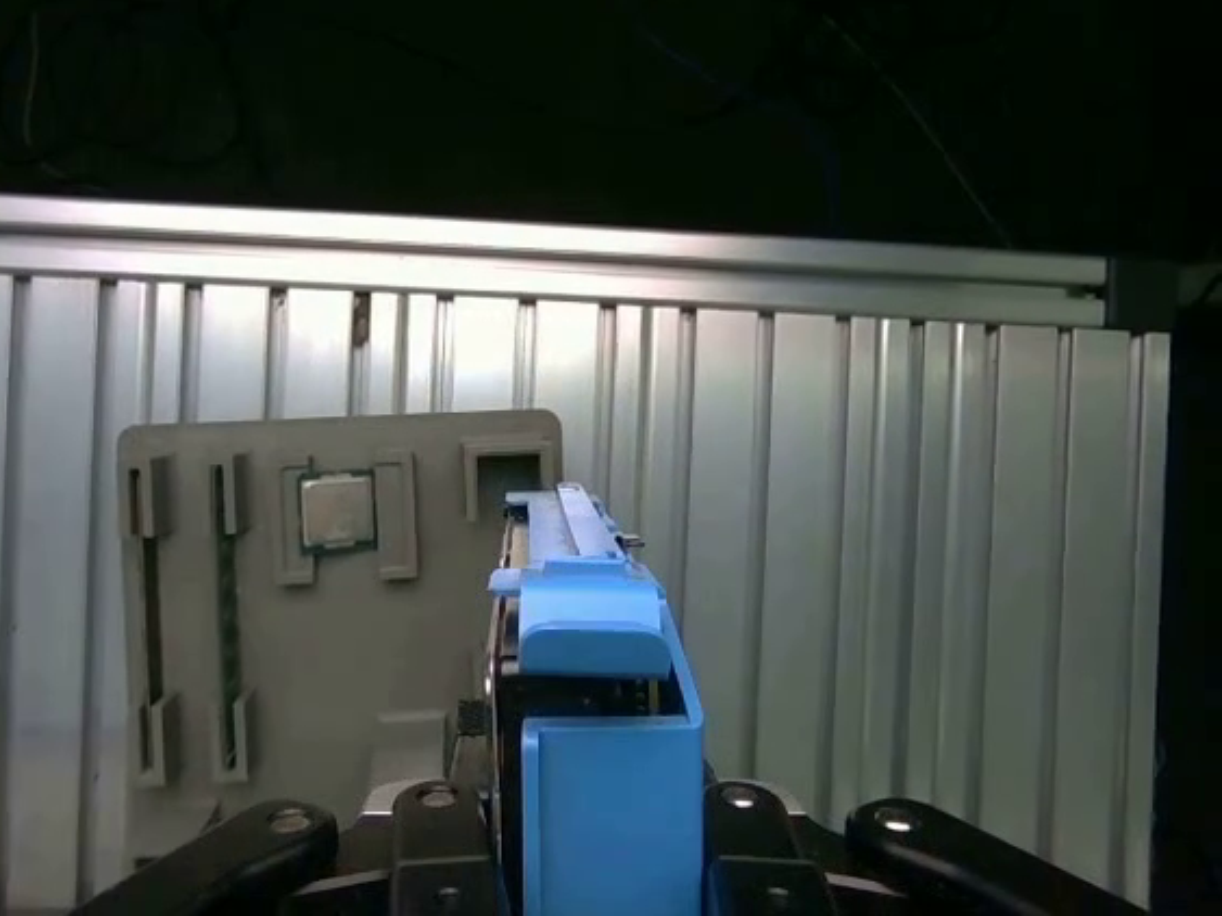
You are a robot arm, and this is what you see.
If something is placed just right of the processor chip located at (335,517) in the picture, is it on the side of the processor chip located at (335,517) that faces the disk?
yes
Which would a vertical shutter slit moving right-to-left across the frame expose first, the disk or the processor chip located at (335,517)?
the disk
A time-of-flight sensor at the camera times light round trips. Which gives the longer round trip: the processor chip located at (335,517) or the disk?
the processor chip
